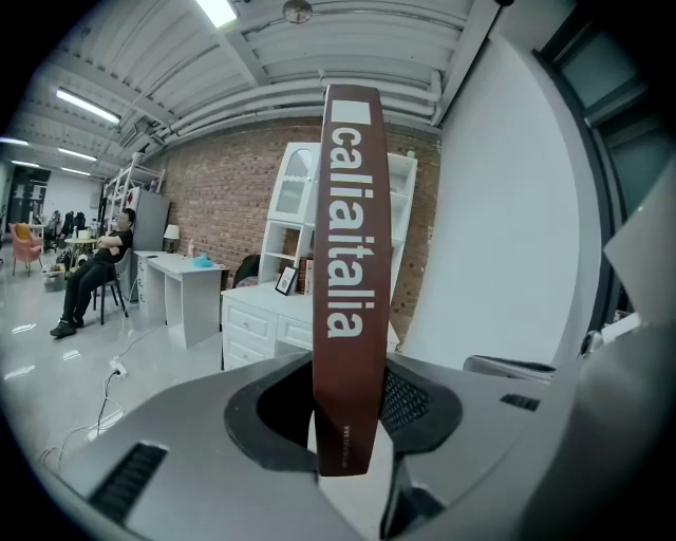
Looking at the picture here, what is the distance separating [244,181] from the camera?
147.0cm

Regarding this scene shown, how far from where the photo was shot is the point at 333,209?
0.076 meters

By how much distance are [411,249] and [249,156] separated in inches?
78.51

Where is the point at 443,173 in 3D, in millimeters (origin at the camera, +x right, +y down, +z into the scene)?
(924, -882, 1149)

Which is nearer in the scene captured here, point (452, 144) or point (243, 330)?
point (243, 330)

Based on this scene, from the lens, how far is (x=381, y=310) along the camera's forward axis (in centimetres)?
7.5

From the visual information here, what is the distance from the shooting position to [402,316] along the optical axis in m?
1.366

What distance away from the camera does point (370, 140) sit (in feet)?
0.260

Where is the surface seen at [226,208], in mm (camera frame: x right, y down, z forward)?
(-1281, -723, 1521)

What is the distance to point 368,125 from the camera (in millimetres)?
80

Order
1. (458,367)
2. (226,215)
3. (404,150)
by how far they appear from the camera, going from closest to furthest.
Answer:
(458,367) → (404,150) → (226,215)

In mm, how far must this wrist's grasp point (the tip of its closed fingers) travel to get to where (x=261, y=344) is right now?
912

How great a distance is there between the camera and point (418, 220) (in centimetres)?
128.6

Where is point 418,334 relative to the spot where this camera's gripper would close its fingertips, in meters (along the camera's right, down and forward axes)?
(0.626, 0.446, 1.048)

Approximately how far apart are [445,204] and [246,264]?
5.208 ft

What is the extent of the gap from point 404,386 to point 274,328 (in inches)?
33.67

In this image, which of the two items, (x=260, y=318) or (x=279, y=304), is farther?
(x=279, y=304)

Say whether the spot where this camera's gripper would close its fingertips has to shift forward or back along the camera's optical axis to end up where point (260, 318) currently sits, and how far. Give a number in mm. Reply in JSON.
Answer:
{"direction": "forward", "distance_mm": 689}

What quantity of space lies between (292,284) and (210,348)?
1.214m

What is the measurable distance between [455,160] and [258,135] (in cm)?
205.5

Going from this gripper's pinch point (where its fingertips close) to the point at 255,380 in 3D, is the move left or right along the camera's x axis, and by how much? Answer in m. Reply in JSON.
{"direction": "left", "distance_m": 0.045}

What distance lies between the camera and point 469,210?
77.7 centimetres

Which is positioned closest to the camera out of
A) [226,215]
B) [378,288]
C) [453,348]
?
[378,288]

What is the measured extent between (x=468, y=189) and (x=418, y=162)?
0.685 m

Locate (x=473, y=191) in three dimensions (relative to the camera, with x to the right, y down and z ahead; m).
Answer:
(0.803, -0.484, 0.731)

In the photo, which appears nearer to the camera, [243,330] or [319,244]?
[319,244]

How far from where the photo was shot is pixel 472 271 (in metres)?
0.700
